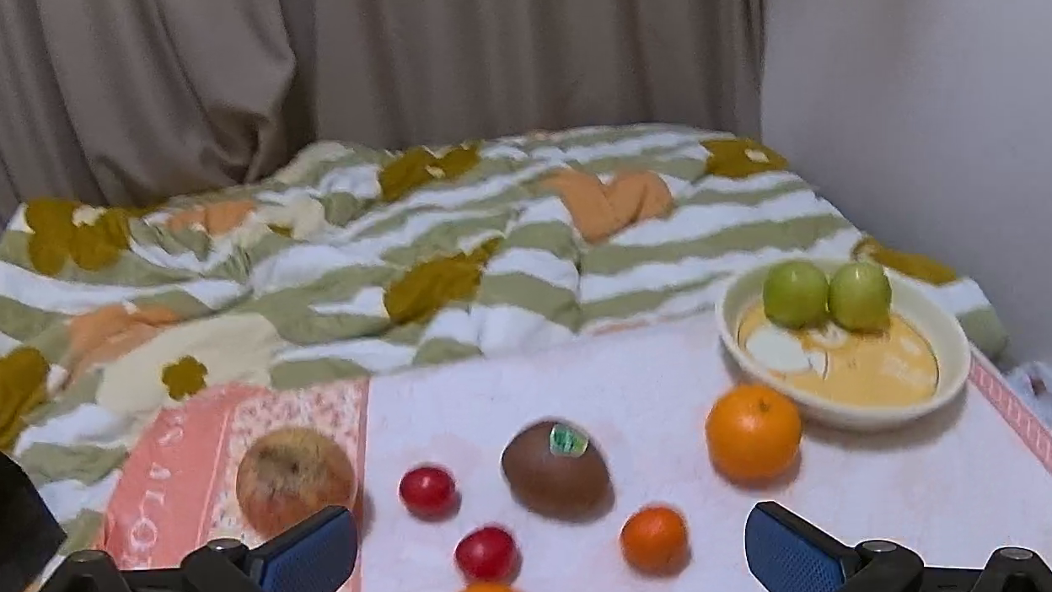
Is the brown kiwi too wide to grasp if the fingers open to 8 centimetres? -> No
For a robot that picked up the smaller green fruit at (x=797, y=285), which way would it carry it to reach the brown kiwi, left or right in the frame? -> Left
